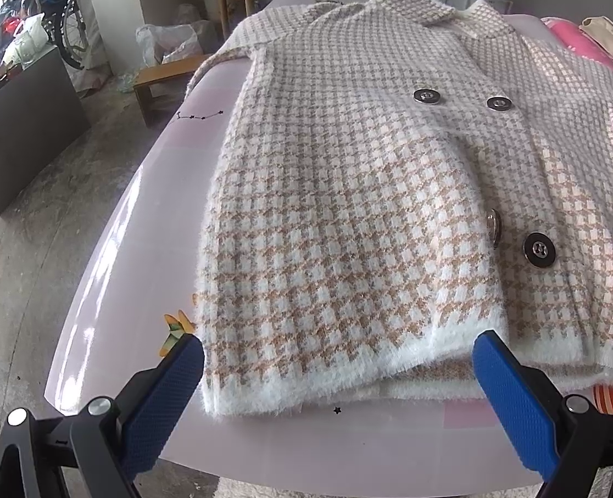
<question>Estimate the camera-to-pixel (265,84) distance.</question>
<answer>0.281 metres.</answer>
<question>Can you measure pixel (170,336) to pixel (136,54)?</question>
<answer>1.630 metres.</answer>
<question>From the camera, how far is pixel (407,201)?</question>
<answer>0.201 metres.</answer>
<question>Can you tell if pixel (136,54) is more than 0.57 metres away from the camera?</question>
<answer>Yes.</answer>
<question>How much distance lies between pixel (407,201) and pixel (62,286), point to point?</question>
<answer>0.972 metres.</answer>
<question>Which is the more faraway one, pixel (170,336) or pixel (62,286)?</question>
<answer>Pixel (62,286).</answer>
